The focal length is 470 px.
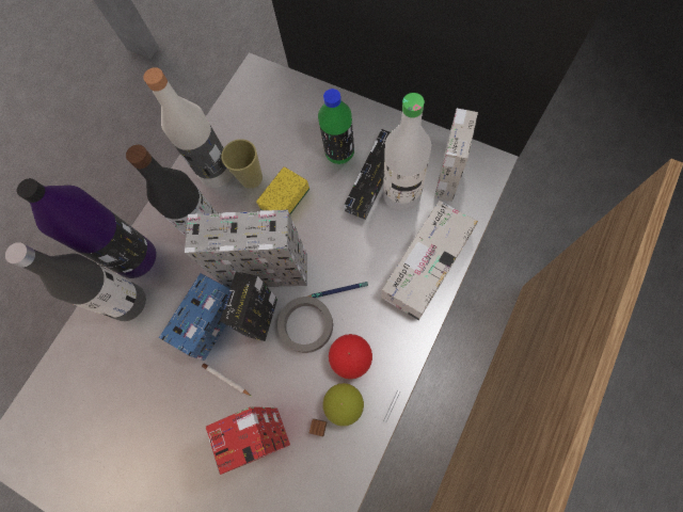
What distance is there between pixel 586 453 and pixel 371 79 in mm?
1254

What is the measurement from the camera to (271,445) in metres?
0.69

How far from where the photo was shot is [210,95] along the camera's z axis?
6.324 feet

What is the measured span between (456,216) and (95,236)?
2.020 ft

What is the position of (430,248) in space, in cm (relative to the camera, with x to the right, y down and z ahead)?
(16.0, -1.4, 84.9)

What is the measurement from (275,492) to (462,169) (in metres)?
0.64

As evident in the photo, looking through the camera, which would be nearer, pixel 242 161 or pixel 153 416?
pixel 153 416

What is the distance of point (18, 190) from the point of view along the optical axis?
2.158 feet

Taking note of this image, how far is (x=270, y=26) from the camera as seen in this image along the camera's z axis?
6.624ft

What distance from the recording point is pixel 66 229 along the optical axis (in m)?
0.71

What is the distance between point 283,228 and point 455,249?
32.1 cm

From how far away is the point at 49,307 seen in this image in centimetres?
168.7

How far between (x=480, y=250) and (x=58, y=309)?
1.51 m

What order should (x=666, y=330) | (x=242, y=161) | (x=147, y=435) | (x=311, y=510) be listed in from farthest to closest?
(x=666, y=330), (x=242, y=161), (x=147, y=435), (x=311, y=510)

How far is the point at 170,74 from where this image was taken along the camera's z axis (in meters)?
1.98

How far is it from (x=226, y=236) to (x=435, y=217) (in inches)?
14.99

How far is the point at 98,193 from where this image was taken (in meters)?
1.82

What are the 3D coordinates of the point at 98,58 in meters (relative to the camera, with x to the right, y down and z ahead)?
(-1.042, -0.850, 2.029)

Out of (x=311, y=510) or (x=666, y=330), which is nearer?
(x=311, y=510)

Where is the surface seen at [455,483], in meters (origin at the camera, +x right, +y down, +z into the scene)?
(0.298, 0.598, 1.241)

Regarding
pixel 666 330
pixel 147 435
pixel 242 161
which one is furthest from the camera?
pixel 666 330

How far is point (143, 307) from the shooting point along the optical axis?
91.6cm

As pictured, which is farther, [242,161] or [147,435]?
[242,161]
